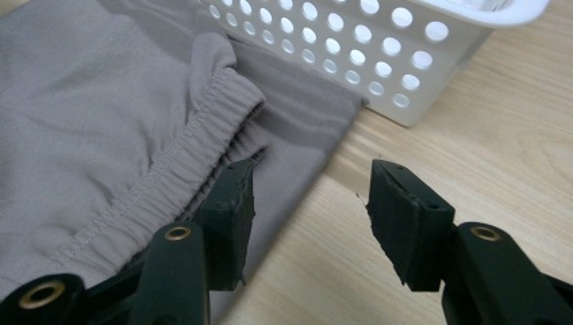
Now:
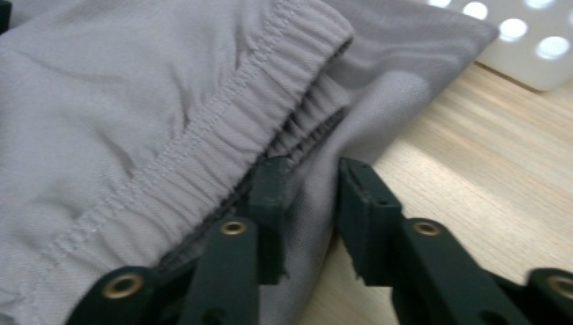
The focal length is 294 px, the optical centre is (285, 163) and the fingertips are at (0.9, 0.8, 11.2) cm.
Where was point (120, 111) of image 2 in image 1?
[102, 157]
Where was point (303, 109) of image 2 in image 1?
[234, 149]
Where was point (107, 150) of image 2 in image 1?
[93, 187]
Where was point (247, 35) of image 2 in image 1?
[193, 100]
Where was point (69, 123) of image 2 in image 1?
[63, 168]
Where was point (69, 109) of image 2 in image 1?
[62, 156]
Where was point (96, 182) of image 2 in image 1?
[86, 209]
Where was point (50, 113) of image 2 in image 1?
[47, 160]
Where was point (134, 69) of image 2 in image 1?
[112, 125]
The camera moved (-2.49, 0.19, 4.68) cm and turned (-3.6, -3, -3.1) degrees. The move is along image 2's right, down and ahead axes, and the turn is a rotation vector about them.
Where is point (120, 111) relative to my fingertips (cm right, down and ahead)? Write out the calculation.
Match in image 1: (102, 157)
Lens distortion: small
Without the rotation = (102, 157) rotated by (3.6, 3, 3.1) degrees = (123, 130)
Disparity in y = 130 − 111 = 19 px
Pixels from centre = 130 − 163 = -33 px
Depth = (focal length × move down − pixels from centre × move ahead) / disparity = (294 × 0.19 − (-33) × 4.68) / 19 = (55.86 − (-154.44)) / 19 = 210.3 / 19 = 11.1 cm
Right of the camera = (x − centre x) × depth / focal length = (120 − 285) × 11.1 / 294 = -6.2 cm
Down from the camera = (y − centre y) × depth / focal length = (111 − 163) × 11.1 / 294 = -2.0 cm
From the fingertips = (right, down, depth) − fingertips = (-6.2, -2.0, 11.1) − (0.9, 0.8, 11.2) = (-7.1, -2.8, -0.1) cm
Would closing now pinch that exact spot? no
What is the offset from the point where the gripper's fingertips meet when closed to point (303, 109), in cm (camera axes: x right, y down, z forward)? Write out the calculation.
Match in image 1: (234, 149)
Lens distortion: small
Without the rotation = (234, 149) rotated by (3.6, 3, 3.1) degrees = (251, 128)
Disparity in x = 251 − 303 = -52 px
Pixels from centre = 251 − 285 = -34 px
Depth = (focal length × move right − pixels from centre × move ahead) / disparity = (294 × (-2.49) − (-34) × 4.68) / (-52) = (-732.06 − (-159.12)) / (-52) = -572.94 / (-52) = 11.0 cm
Right of the camera = (x − centre x) × depth / focal length = (303 − 285) × 11.0 / 294 = 0.7 cm
Down from the camera = (y − centre y) × depth / focal length = (109 − 163) × 11.0 / 294 = -2.0 cm
From the fingertips = (right, down, depth) − fingertips = (0.7, -2.0, 11.0) − (0.9, 0.8, 11.2) = (-0.2, -2.8, -0.2) cm
Would closing now pinch that exact spot? no
